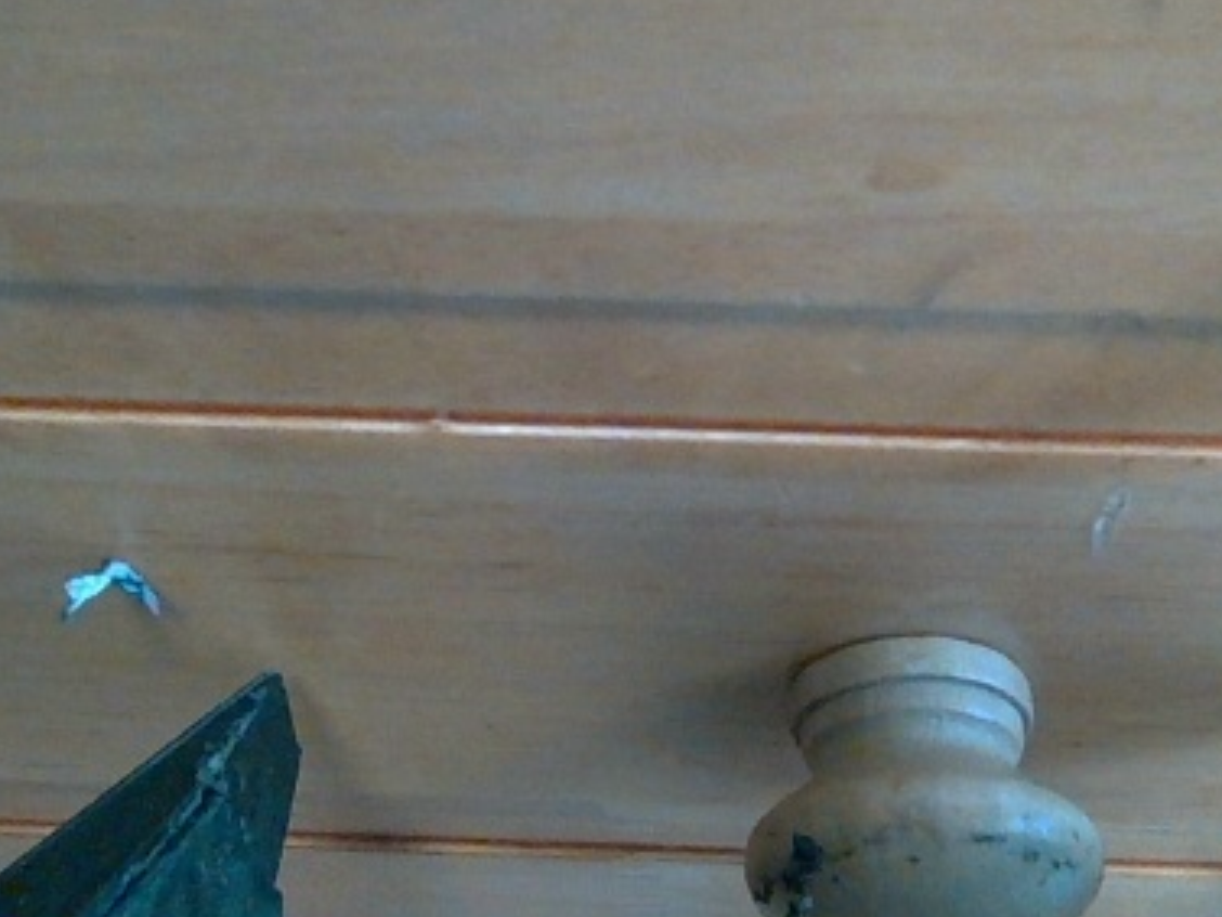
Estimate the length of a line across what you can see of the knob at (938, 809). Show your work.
True span ≈ 2.0 cm
Edge pixels: (813, 776), (1102, 854)
Span in the image = √((1102 − 813)² + (854 − 776)²) = 299 px
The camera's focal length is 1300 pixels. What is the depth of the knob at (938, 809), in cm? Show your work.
Depth = focal length × true span ÷ span in the image = 1300 × 2.0 ÷ 299 = 8.7 cm
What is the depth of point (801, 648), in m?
0.095
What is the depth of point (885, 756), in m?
0.088
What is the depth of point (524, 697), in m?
0.103
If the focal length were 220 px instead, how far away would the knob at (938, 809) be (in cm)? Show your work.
Depth = focal length × true span ÷ span in the image = 220 × 2.0 ÷ 299 = 1.5 cm
